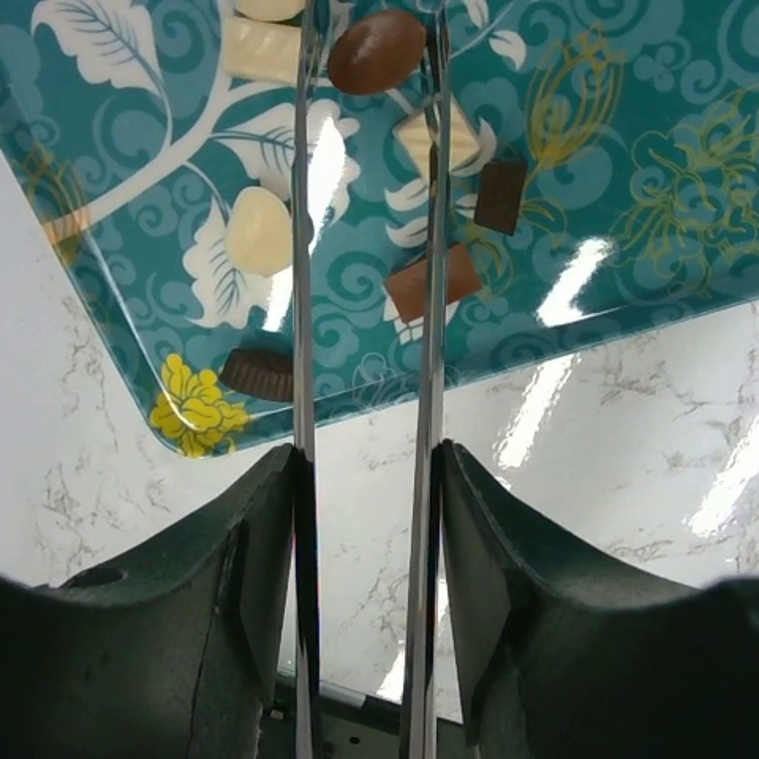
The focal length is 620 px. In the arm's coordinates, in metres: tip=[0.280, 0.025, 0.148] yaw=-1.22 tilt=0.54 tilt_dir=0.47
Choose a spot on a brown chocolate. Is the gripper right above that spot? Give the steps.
Brown chocolate: at (380, 51)
Where the gripper would land: (392, 322)
Error right in the picture ≈ -0.003 m
Error up in the picture ≈ 0.102 m
Picture right, in the arm's axes = (cos(yaw), sin(yaw)) = (cos(-1.22), sin(-1.22)) = (0.344, -0.939)
Picture up, in the arm's axes = (-sin(yaw), cos(yaw)) = (0.939, 0.344)
Move = error right * picture right + error up * picture up = -0.003 * (0.344, -0.939) + 0.102 * (0.939, 0.344) = (0.095, 0.038) m
Target = tip + move = (0.280, 0.025) + (0.095, 0.038) = (0.375, 0.063) m
Length of the move = sqrt(0.095^2 + 0.038^2) = 0.102 m
Lined up (within 0.02 m)? 0.102 >= 0.02, so no
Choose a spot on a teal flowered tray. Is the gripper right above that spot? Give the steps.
Teal flowered tray: at (691, 133)
Where the gripper would land: (392, 322)
Error right in the picture ≈ 0.115 m
Error up in the picture ≈ 0.077 m
Picture right, in the arm's axes = (cos(yaw), sin(yaw)) = (cos(-1.22), sin(-1.22)) = (0.344, -0.939)
Picture up, in the arm's axes = (-sin(yaw), cos(yaw)) = (0.939, 0.344)
Move = error right * picture right + error up * picture up = 0.115 * (0.344, -0.939) + 0.077 * (0.939, 0.344) = (0.112, -0.081) m
Target = tip + move = (0.280, 0.025) + (0.112, -0.081) = (0.392, -0.056) m
Length of the move = sqrt(0.112^2 + (-0.081)^2) = 0.138 m
Lined up (within 0.02 m)? 0.138 >= 0.02, so no
